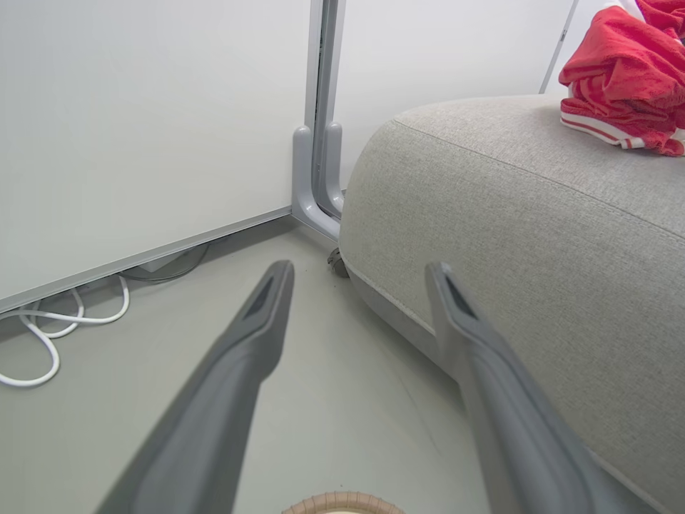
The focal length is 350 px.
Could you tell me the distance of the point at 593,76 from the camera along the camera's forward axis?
301 millimetres

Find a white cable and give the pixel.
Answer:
(43,342)

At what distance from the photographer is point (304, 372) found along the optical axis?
50.7 centimetres

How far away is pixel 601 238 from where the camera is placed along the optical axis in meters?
0.26

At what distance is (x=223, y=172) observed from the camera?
588mm

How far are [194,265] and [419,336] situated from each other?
436mm

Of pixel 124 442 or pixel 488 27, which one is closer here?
pixel 124 442

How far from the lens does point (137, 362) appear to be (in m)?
0.50

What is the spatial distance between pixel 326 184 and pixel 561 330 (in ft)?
1.80

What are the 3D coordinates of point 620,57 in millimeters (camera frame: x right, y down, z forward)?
(237, -171, 266)

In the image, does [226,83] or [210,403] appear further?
[226,83]

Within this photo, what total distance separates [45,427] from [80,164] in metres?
0.32

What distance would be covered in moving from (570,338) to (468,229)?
134 millimetres

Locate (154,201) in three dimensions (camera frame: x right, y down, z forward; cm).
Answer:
(-27.8, -8.3, 53.5)

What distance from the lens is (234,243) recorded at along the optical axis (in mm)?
736

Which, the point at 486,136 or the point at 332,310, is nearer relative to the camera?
the point at 486,136

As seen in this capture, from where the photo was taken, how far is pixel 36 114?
1.285 ft

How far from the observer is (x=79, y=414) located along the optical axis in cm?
43.6
